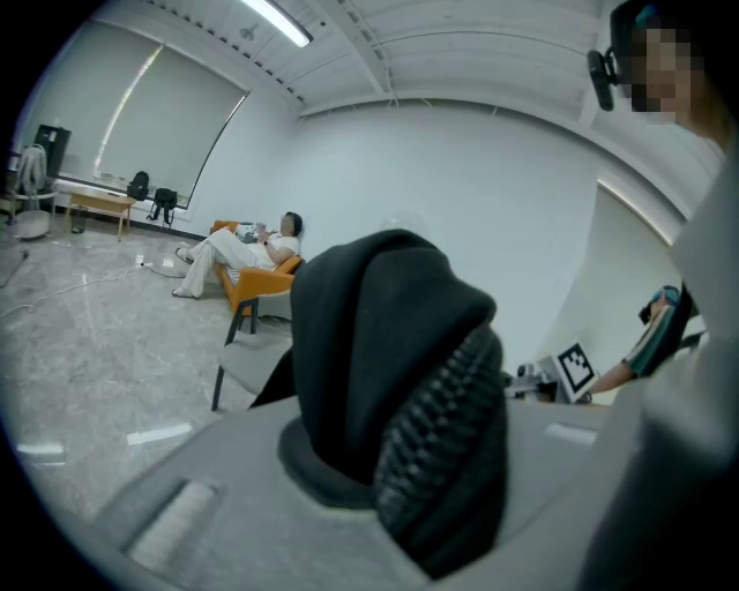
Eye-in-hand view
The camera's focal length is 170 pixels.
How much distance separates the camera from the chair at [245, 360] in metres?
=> 0.568 m
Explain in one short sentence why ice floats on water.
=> Ice floats because it is less dense than liquid water.
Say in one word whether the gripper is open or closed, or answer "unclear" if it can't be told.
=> Unclear
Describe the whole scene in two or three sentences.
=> A fisheye view shows a bright room with white walls, a shiny grey floor and a white ceiling with a strip light. A person in light clothes is reclining on an orange seat, and other people are partly visible on the right. A large black object with a textured side fills the middle of the foreground.
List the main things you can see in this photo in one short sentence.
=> There are several people, an orange seat, a grey chair, a wooden table, black bags, window blinds and a large black object in front.
